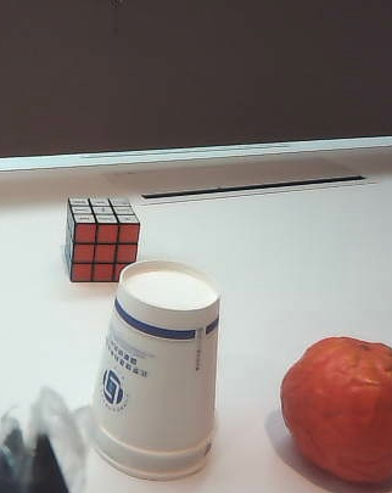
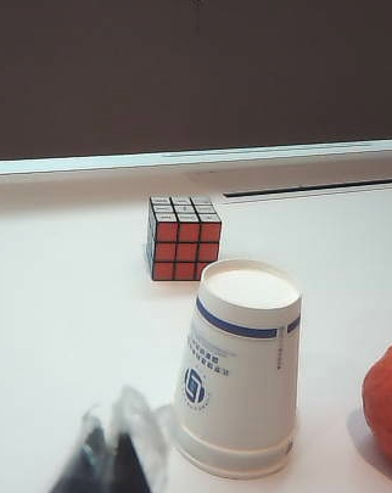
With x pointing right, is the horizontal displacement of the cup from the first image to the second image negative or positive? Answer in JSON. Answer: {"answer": "positive"}
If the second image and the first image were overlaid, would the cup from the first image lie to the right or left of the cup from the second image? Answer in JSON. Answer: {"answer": "left"}
